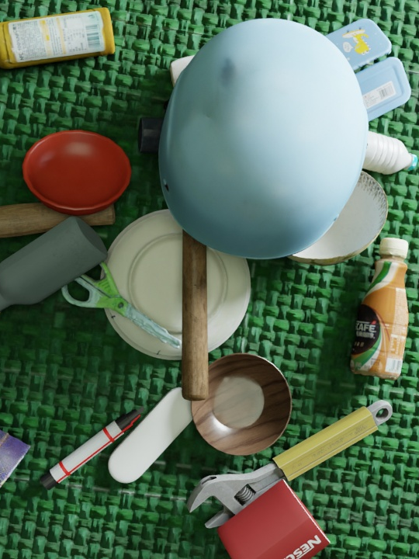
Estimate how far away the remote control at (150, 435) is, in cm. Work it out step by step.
Edge pixels: (186, 399), (113, 478)
Real span parallel to the image plane ≈ 12.8 cm
Span in the image = √((186 - 113)² + (478 - 399)²) = 108 px
Focal length ≈ 710 px
Distance = focal length × real span / span in the image = 710 × 12.8 / 108 = 84.1 cm
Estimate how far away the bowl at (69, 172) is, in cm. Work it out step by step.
Edge pixels: (22, 172), (130, 172)
Real span parallel to the image plane ≈ 12.5 cm
Span in the image = 130 - 22 = 108 px
Distance = focal length × real span / span in the image = 710 × 12.5 / 108 = 82.2 cm
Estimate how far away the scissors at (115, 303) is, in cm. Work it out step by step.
Edge pixels: (61, 288), (179, 339)
Real span parallel to the image plane ≈ 14.7 cm
Span in the image = √((179 - 61)² + (339 - 288)²) = 129 px
Distance = focal length × real span / span in the image = 710 × 14.7 / 129 = 80.9 cm
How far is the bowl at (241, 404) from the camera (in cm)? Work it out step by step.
Edge pixels: (240, 353), (240, 455)
Real span parallel to the image plane ≈ 12.2 cm
Span in the image = 455 - 353 = 102 px
Distance = focal length × real span / span in the image = 710 × 12.2 / 102 = 84.9 cm
